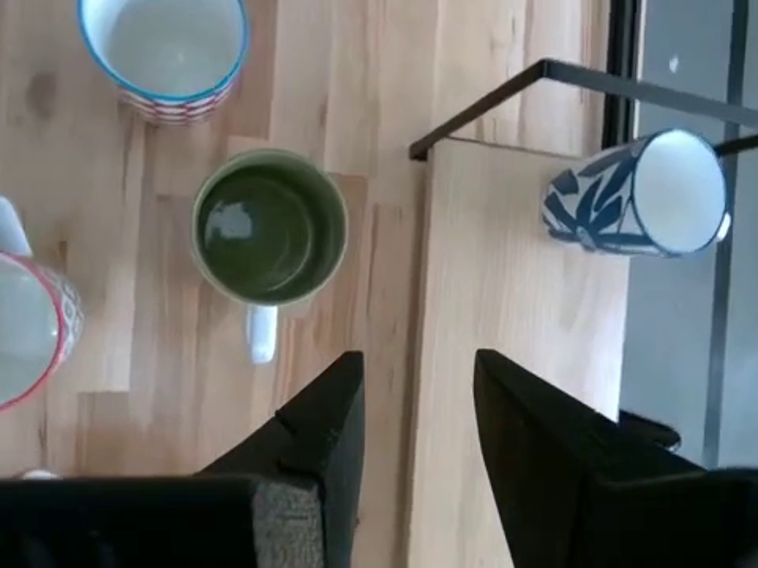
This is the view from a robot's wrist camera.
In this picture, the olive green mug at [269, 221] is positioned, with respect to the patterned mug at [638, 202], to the left.
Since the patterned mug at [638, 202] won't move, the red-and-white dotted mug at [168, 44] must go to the right in the image to meet it.
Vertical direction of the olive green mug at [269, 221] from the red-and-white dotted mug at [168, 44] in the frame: down
